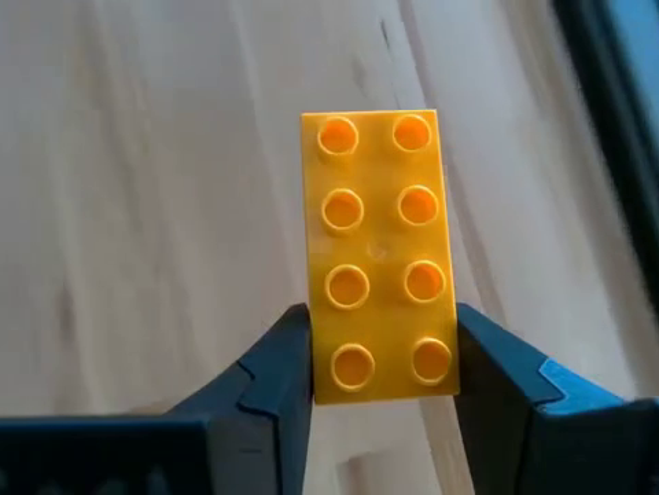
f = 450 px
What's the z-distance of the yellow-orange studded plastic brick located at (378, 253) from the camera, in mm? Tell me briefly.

The depth of the yellow-orange studded plastic brick located at (378, 253) is 92 millimetres.

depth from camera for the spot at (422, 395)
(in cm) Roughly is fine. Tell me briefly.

Along the camera's viewing axis, the spot at (422, 395) is 9 centimetres out.

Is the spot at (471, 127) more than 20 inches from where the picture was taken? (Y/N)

N

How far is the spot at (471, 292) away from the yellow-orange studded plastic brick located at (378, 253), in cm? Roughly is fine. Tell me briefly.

The spot at (471, 292) and the yellow-orange studded plastic brick located at (378, 253) are 14 centimetres apart.

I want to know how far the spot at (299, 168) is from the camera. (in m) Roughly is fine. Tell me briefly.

Seen from the camera, the spot at (299, 168) lies at a depth of 0.21 metres.

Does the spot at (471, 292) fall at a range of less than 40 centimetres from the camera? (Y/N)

Y

